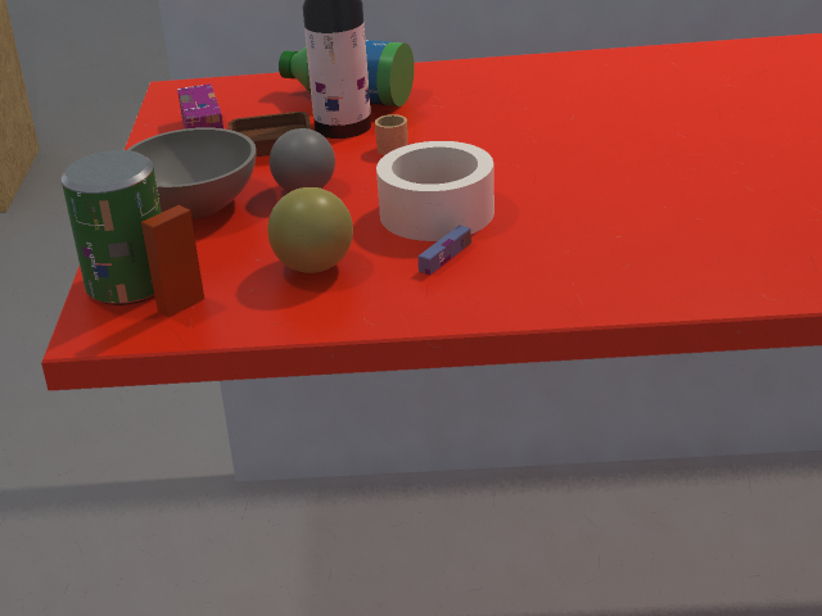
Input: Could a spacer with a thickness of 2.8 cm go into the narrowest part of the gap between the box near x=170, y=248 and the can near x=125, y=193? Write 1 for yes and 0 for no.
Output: 0
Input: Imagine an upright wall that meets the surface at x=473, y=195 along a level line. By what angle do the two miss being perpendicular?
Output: 90°
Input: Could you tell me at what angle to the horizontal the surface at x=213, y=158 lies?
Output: 55°
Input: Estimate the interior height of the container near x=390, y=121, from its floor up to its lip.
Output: 2.3 cm
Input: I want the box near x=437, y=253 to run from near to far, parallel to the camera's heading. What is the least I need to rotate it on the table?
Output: 37°
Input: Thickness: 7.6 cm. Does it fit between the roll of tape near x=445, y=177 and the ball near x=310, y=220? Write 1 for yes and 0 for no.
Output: 0
